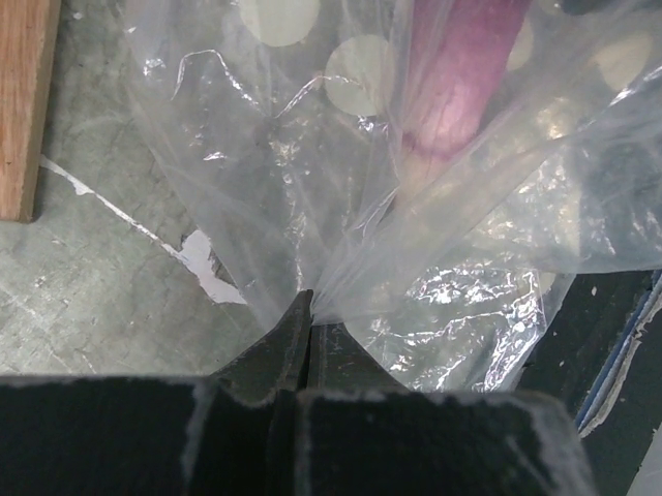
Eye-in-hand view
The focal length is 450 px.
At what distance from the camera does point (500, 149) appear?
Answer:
7.8 in
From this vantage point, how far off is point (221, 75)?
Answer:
6.2 in
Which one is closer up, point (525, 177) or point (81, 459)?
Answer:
point (81, 459)
